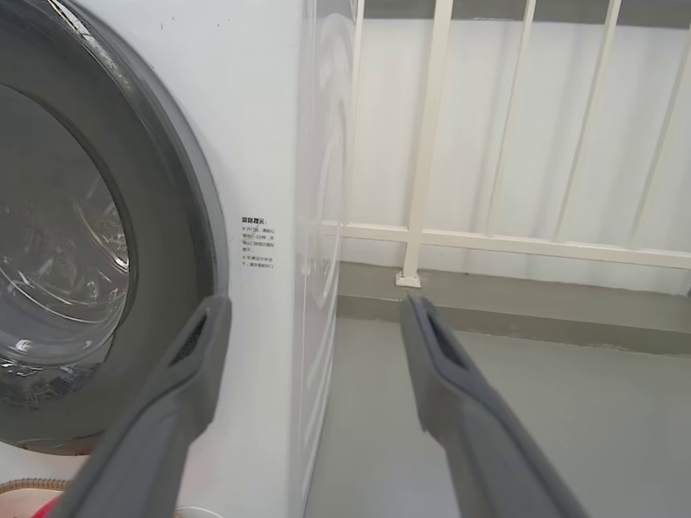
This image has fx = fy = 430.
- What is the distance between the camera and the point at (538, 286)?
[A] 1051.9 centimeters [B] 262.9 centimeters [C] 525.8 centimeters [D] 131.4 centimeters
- [D] 131.4 centimeters
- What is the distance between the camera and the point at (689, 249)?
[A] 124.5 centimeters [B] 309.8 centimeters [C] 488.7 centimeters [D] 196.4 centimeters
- [A] 124.5 centimeters
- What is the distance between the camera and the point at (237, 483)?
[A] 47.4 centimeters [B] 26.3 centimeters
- [A] 47.4 centimeters
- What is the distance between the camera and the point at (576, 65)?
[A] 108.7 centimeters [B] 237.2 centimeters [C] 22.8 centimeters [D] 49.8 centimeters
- [A] 108.7 centimeters
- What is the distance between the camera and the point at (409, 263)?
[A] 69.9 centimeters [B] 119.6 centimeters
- [B] 119.6 centimeters
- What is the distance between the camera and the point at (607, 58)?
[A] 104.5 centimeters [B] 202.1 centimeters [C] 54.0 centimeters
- [A] 104.5 centimeters
